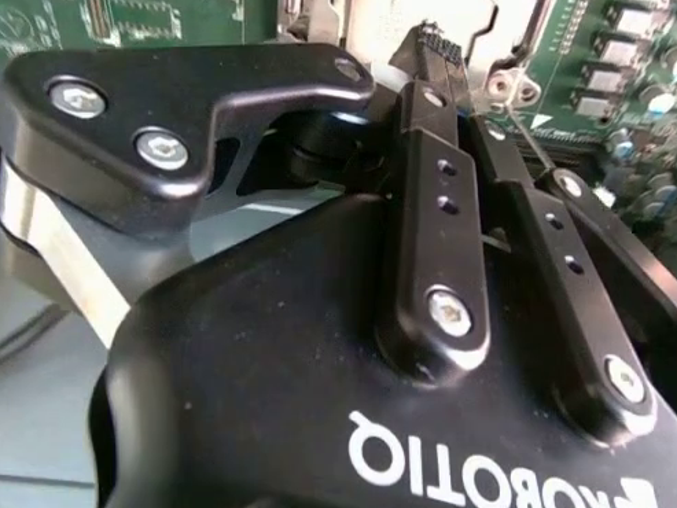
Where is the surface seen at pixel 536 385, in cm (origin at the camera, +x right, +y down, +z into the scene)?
(2.4, 1.6, 6.7)

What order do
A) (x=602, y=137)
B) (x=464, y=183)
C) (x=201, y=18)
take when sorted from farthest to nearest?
(x=602, y=137), (x=201, y=18), (x=464, y=183)

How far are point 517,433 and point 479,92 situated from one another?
0.472 feet

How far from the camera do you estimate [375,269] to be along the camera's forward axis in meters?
0.071

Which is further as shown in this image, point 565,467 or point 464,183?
point 464,183

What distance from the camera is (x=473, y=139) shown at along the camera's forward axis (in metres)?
0.106

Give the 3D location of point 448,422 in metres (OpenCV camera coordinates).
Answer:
(0.012, 0.018, 0.058)

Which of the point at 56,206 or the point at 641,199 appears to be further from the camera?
the point at 641,199

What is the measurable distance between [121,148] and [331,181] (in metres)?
0.047

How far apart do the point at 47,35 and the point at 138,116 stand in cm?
14.9

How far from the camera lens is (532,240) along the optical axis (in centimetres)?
8.1

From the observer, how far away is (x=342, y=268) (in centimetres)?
6.9

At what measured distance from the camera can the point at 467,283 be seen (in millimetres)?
67

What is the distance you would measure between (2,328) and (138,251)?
139mm

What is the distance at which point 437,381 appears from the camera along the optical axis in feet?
0.198

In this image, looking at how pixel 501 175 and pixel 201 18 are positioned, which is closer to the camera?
pixel 501 175

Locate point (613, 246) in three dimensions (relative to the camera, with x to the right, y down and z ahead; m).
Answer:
(0.050, -0.001, 0.096)

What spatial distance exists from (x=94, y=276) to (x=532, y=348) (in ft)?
0.184

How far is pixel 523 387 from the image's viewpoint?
66 millimetres

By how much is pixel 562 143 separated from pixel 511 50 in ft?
0.154

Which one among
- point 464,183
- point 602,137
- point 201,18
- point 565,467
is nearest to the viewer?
point 565,467

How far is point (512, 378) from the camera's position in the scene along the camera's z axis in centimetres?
6.6

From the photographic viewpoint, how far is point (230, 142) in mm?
91
